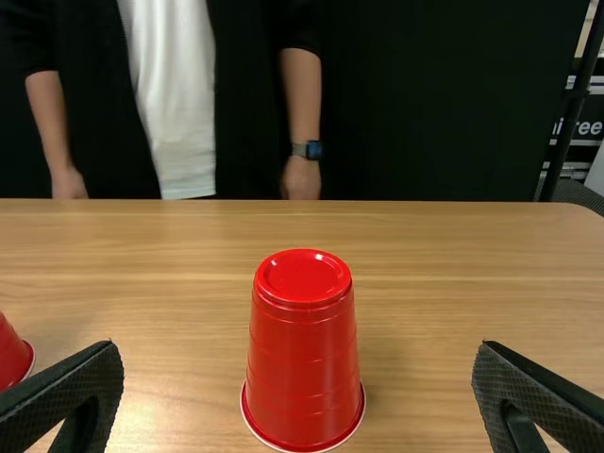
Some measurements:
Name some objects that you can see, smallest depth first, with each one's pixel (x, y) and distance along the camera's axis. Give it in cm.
- red plastic cup: [302, 391], 22.9 cm
- wristwatch: [311, 150], 66.3 cm

